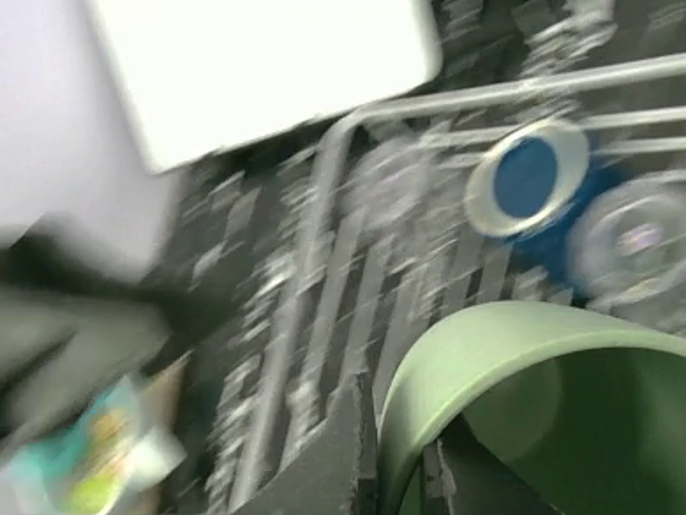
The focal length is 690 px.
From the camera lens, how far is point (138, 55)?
0.818 m

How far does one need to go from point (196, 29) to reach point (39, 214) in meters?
0.273

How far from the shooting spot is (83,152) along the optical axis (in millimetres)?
847

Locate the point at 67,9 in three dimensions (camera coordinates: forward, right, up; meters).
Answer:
(0.837, -0.310, 0.280)

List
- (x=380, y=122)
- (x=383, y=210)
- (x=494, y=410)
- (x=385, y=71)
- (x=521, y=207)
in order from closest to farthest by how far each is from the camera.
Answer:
(x=494, y=410)
(x=521, y=207)
(x=383, y=210)
(x=385, y=71)
(x=380, y=122)

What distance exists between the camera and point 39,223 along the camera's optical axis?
81.1cm

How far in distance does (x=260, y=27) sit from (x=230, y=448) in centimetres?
40.7

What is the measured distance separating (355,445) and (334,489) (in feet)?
0.057

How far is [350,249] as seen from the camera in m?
0.639

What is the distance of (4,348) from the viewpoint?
26.8cm

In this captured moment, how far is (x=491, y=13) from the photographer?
619mm

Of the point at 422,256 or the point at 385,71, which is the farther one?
the point at 385,71

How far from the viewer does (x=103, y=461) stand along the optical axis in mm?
750

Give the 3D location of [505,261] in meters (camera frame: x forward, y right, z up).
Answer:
(0.517, 0.123, -0.003)

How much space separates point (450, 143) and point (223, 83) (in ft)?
0.908

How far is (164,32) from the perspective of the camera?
0.782 meters

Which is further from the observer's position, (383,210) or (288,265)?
(288,265)

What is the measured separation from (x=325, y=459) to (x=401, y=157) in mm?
405

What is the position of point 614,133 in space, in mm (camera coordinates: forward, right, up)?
(491, 197, 91)

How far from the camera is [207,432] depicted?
0.690 meters

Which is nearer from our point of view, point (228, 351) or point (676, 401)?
point (676, 401)

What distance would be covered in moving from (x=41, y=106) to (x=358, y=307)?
45.8 centimetres

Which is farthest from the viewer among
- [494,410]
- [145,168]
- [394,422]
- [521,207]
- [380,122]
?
[145,168]
